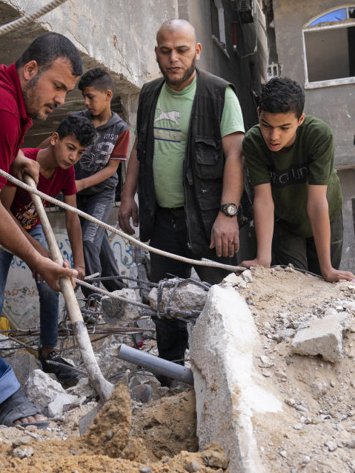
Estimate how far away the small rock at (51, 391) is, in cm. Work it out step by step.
Opposite edges: (29, 374), (70, 405)
Actual size ≈ 22.7 cm
Apparent size = √((70 - 29)² + (405 - 374)²) = 51 px
Focal length ≈ 590 px
Depth = focal length · actual size / apparent size = 590 · 22.7 / 51 = 262.6 cm
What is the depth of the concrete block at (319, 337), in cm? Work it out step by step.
Opposite edges: (291, 342), (343, 341)
Actual size ≈ 17.0 cm
Apparent size = √((343 - 291)² + (342 - 341)²) = 52 px
Depth = focal length · actual size / apparent size = 590 · 17.0 / 52 = 192.9 cm
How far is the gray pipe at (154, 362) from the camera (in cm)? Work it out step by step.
Opposite edges: (116, 351), (193, 378)
Actual size ≈ 31.3 cm
Apparent size = √((193 - 116)² + (378 - 351)²) = 82 px
Depth = focal length · actual size / apparent size = 590 · 31.3 / 82 = 225.2 cm
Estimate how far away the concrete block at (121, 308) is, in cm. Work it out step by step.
Opposite edges: (101, 308), (140, 308)
Actual size ≈ 33.0 cm
Apparent size = 140 - 101 = 39 px
Depth = focal length · actual size / apparent size = 590 · 33.0 / 39 = 499.2 cm
